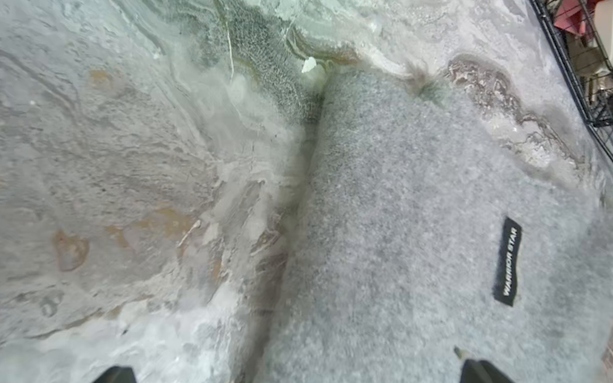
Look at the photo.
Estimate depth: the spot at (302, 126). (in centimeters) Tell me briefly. The spot at (302, 126) sits 20.3 centimeters from the camera.
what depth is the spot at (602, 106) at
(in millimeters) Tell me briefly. The z-distance from the camera to the spot at (602, 106) is 353 millimeters.
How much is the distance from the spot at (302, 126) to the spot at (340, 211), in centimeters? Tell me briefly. Measured point to point, the spot at (302, 126) and the spot at (340, 211) are 5.2 centimeters apart.
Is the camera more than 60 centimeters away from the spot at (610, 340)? no
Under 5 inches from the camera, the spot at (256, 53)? no
